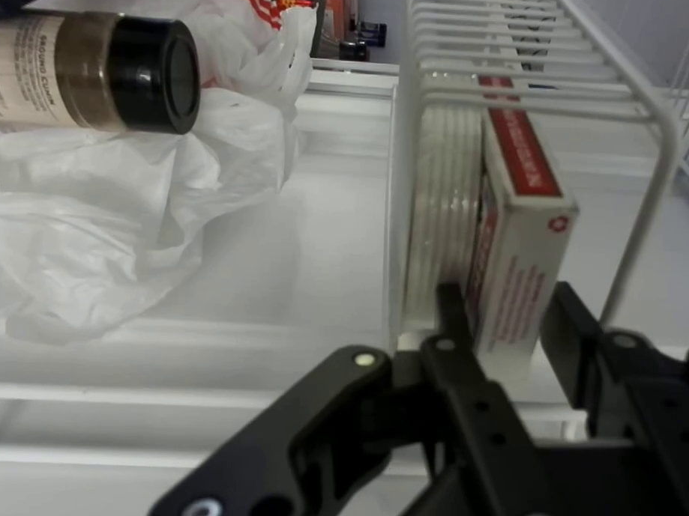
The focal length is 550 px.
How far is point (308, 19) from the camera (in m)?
0.33
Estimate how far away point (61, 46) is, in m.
0.20
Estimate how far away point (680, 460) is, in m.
0.08
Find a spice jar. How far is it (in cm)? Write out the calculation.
Pixel: (63, 70)
Edge pixels: (57, 125), (64, 12)
Span in pixels = √((64 − 57)² + (125 − 12)²) = 113 px
True span ≈ 4.1 cm
Depth = focal length × true span / span in pixels = 550 × 4.1 / 113 = 20.0 cm
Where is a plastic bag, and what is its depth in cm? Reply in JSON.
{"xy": [109, 193], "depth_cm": 22.3}
